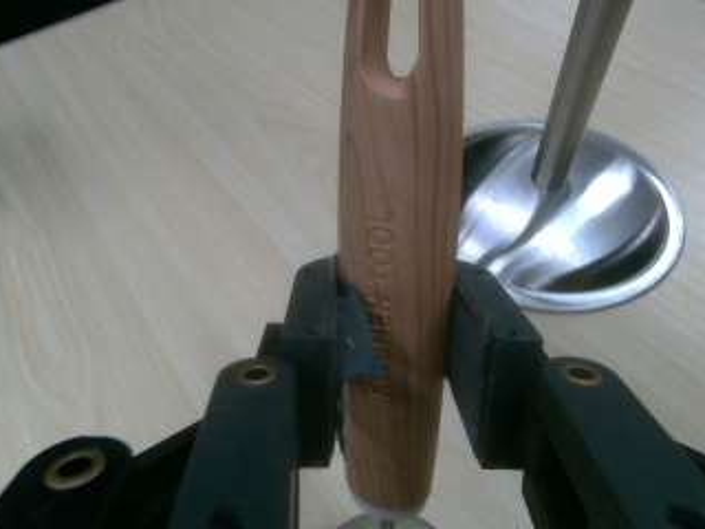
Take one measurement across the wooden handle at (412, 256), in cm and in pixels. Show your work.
True size ≈ 2.1 cm
Opposite edges: (340, 256), (454, 256)
Size in the image = 454 − 340 = 114 px
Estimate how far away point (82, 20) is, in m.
0.465
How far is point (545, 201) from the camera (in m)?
0.259
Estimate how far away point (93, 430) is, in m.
0.223
